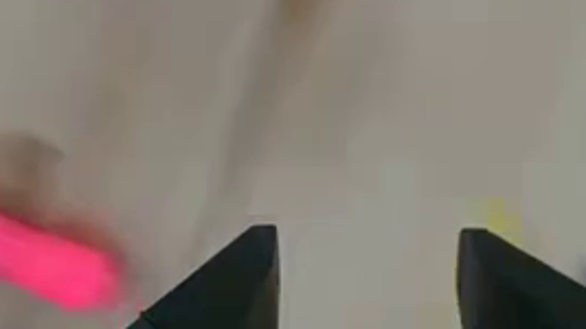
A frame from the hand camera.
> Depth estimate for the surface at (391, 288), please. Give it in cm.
21.6 cm
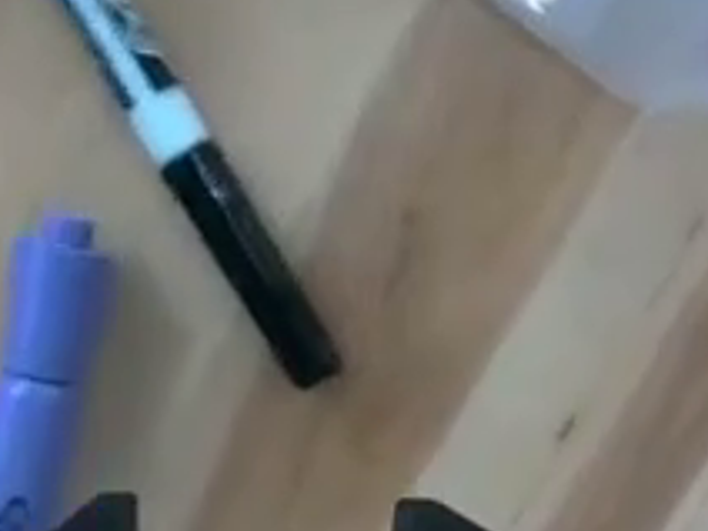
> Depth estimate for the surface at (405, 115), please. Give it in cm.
20.3 cm
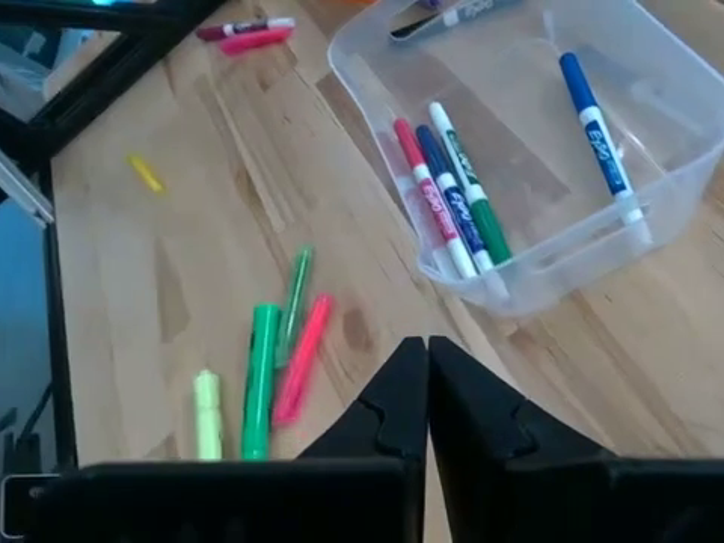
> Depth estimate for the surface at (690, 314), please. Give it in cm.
22.6 cm
